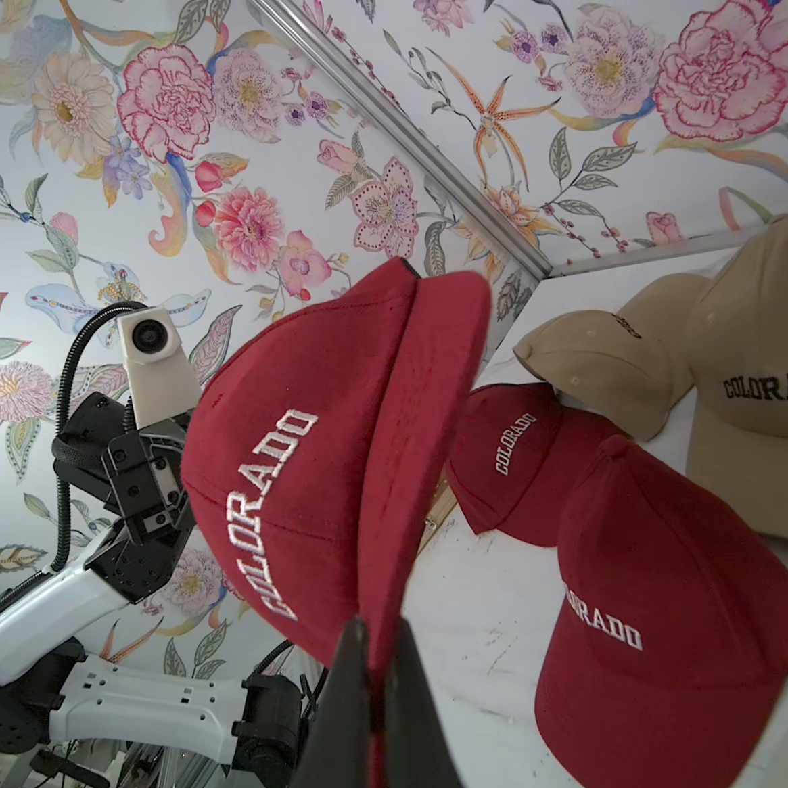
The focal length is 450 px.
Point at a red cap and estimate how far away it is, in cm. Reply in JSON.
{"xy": [680, 638], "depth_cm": 28.8}
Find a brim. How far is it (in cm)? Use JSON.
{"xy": [653, 745], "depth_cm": 29.4}
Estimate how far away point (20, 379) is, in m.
0.718
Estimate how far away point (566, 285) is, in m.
0.768
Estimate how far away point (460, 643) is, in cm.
52.2
